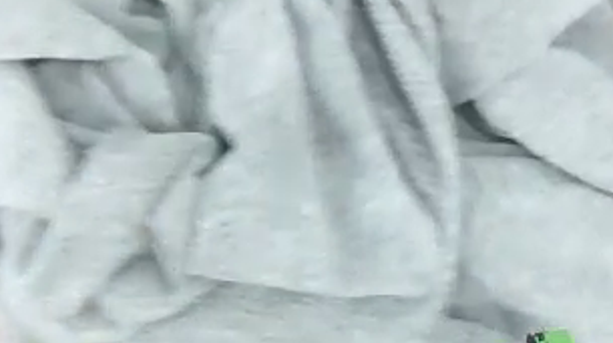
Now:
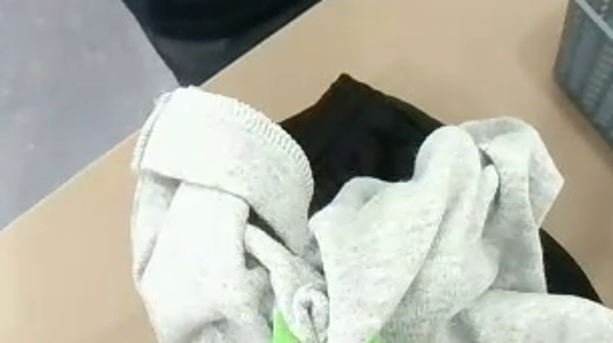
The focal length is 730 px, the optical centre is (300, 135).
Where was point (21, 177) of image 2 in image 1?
out of view
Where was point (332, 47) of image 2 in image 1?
out of view
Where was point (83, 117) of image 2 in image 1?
out of view
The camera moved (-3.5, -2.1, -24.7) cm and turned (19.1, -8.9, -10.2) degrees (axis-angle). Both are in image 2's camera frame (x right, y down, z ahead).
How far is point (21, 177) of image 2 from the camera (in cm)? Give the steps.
Same point in image 1: out of view, so can't triangulate
Depth by eye: about 156.2 cm
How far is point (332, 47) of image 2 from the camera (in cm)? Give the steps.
Same point in image 1: out of view, so can't triangulate
Depth by eye: about 57.5 cm
